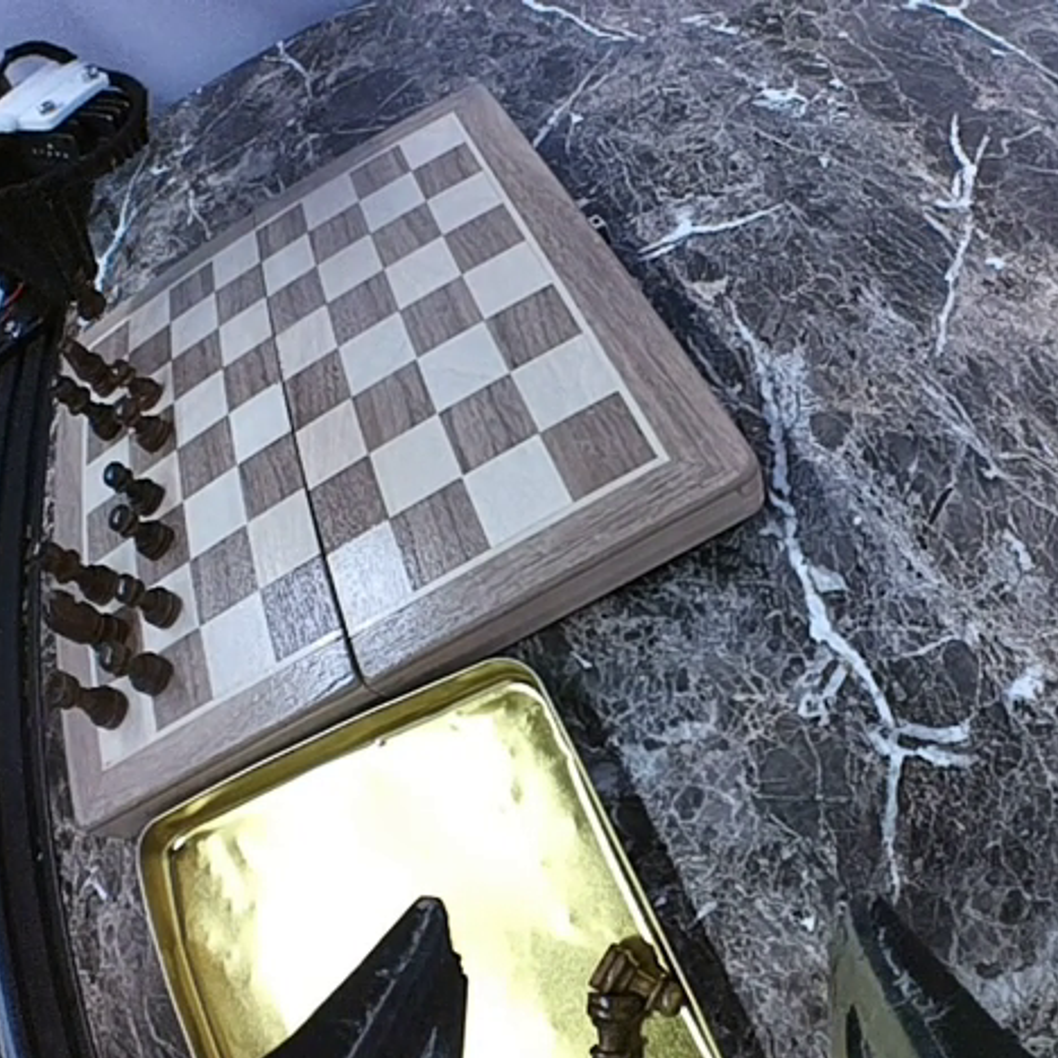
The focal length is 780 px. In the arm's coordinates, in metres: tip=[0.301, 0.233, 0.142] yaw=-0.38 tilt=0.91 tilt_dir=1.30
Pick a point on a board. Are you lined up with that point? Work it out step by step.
Board: pixel (451, 430)
Spot straight below the gripper: (712, 915)
Error right in the picture ≈ -0.085 m
Error up in the picture ≈ 0.159 m
Picture right, in the arm's axes = (cos(yaw), sin(yaw)) = (cos(-0.38), sin(-0.38)) = (0.929, -0.371)
Picture up, in the arm's axes = (-sin(yaw), cos(yaw)) = (0.371, 0.929)
Move = error right × picture right + error up × picture up = -0.085 × (0.929, -0.371) + 0.159 × (0.371, 0.929) = (-0.020, 0.179) m
New position = tip + move = (0.301, 0.233) + (-0.020, 0.179) = (0.281, 0.412) m
Distance to move = √((-0.020)² + 0.179²) = 0.180 m
Lined up (within 0.02 m)? 0.180 ≥ 0.02, so no
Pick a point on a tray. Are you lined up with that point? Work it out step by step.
Tray: pixel (451, 796)
Spot straight below the gripper: (712, 915)
Error right in the picture ≈ -0.084 m
Error up in the picture ≈ 0.037 m
Picture right, in the arm's axes = (cos(yaw), sin(yaw)) = (cos(-0.38), sin(-0.38)) = (0.929, -0.371)
Picture up, in the arm's axes = (-sin(yaw), cos(yaw)) = (0.371, 0.929)
Move = error right × picture right + error up × picture up = -0.084 × (0.929, -0.371) + 0.037 × (0.371, 0.929) = (-0.064, 0.066) m
New position = tip + move = (0.301, 0.233) + (-0.064, 0.066) = (0.237, 0.299) m
Distance to move = √((-0.064)² + 0.066²) = 0.092 m
Lined up (within 0.02 m)? 0.092 ≥ 0.02, so no
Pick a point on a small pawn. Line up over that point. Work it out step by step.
Small pawn: pixel (105, 706)
Spot straight below the gripper: (712, 915)
Error right in the picture ≈ -0.218 m
Error up in the picture ≈ 0.056 m
Picture right, in the arm's axes = (cos(yaw), sin(yaw)) = (cos(-0.38), sin(-0.38)) = (0.929, -0.371)
Picture up, in the arm's axes = (-sin(yaw), cos(yaw)) = (0.371, 0.929)
Move = error right × picture right + error up × picture up = -0.218 × (0.929, -0.371) + 0.056 × (0.371, 0.929) = (-0.182, 0.133) m
New position = tip + move = (0.301, 0.233) + (-0.182, 0.133) = (0.119, 0.366) m
Distance to move = √((-0.182)² + 0.133²) = 0.225 m
Already lined up (within 0.02 m)? 0.225 ≥ 0.02, so no
